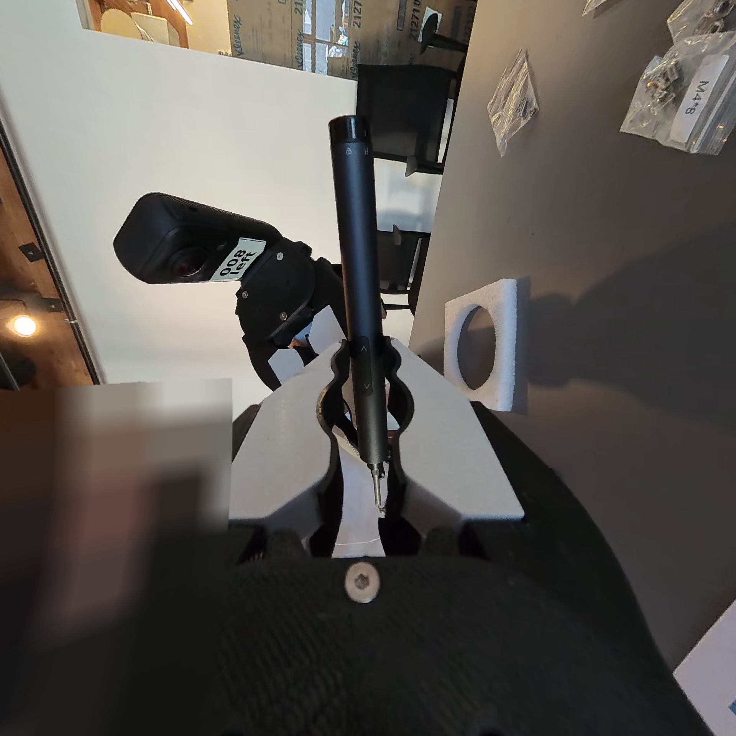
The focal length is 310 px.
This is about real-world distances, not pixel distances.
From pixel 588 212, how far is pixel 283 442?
0.237 metres

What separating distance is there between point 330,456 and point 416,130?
2353mm

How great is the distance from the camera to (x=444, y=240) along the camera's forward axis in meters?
0.418

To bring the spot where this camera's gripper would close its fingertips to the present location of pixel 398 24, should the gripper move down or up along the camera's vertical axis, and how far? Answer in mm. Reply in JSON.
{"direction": "up", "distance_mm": 2035}

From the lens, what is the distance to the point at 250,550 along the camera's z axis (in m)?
0.060

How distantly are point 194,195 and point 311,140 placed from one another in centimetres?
84.0

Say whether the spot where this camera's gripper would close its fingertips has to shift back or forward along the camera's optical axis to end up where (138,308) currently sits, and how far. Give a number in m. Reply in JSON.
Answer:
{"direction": "forward", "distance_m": 2.154}

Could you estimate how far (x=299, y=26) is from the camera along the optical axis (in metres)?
1.781

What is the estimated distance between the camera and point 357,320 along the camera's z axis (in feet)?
0.448

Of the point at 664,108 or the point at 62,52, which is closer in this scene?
the point at 664,108

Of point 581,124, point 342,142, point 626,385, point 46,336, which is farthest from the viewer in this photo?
point 46,336

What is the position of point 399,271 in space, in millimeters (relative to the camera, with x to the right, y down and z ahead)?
(246, -754, 2405)

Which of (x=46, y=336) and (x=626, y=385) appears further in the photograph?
(x=46, y=336)

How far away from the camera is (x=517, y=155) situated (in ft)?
0.890

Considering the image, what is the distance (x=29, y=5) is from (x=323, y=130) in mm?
1499

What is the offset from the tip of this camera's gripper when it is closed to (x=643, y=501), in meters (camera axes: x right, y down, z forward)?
(0.150, 0.085, 0.013)

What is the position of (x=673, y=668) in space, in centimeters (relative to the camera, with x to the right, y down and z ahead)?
(15.0, 14.8, 15.2)

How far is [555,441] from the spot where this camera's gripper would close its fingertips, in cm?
17.0

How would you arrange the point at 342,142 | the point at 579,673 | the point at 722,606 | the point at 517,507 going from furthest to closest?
the point at 722,606 > the point at 342,142 > the point at 517,507 > the point at 579,673

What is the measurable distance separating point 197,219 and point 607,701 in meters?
0.202

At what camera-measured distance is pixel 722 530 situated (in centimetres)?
13.5

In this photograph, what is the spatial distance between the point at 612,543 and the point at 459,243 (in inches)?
12.60

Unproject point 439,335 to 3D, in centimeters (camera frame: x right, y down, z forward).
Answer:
(9.8, -4.5, 42.5)

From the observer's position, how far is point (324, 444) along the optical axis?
80mm

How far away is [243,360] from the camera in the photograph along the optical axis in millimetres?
2659

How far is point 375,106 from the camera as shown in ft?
6.100
